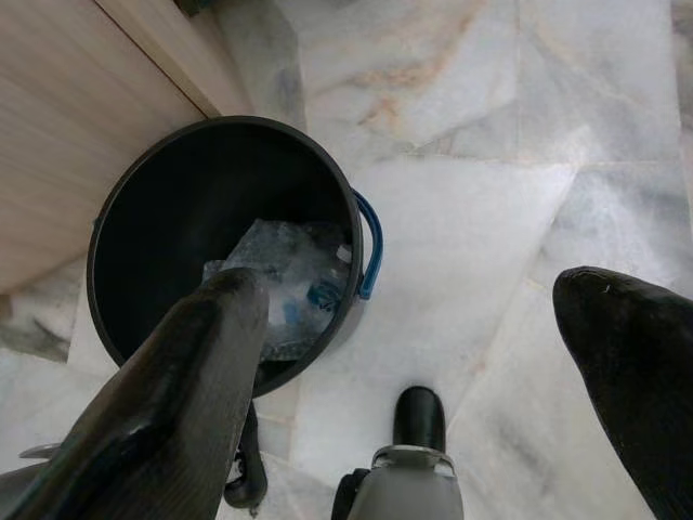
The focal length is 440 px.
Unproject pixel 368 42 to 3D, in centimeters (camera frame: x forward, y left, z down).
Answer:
(75.2, -4.5, -36.5)

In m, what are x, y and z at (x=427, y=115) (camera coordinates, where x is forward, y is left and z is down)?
(0.710, -0.137, -0.227)

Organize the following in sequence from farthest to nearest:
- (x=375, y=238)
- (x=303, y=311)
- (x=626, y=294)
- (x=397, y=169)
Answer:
(x=397, y=169)
(x=303, y=311)
(x=375, y=238)
(x=626, y=294)

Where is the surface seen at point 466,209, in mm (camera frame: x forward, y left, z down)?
(673, -189, -71)

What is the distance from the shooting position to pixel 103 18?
1.251ft

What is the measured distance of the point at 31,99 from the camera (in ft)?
1.393

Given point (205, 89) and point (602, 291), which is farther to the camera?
point (205, 89)

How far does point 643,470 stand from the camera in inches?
2.90

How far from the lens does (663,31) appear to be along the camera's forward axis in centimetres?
67.3

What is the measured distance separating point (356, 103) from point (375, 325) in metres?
0.369

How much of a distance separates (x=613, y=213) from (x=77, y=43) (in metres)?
0.691

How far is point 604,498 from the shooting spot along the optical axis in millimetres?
576

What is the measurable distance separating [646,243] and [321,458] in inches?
22.27

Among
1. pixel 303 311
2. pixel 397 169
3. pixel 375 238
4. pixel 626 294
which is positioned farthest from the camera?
pixel 397 169

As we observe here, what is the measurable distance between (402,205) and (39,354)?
675mm

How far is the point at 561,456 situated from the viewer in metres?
0.591

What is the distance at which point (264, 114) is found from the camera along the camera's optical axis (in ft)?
2.530

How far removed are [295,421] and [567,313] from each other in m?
0.627

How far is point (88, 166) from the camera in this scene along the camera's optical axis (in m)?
0.549

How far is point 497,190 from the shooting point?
0.671m

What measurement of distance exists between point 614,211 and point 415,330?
34.0 cm

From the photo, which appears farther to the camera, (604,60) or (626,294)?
(604,60)

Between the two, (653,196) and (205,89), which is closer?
(205,89)
